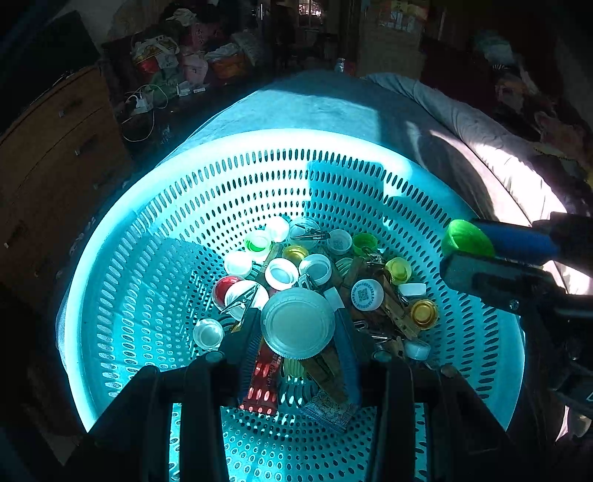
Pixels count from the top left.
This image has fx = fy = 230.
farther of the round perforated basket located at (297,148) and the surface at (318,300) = the round perforated basket located at (297,148)
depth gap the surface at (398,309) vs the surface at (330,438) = 4.6 centimeters
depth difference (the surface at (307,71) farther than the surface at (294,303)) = 70.9 centimeters
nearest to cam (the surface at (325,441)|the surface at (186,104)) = the surface at (325,441)
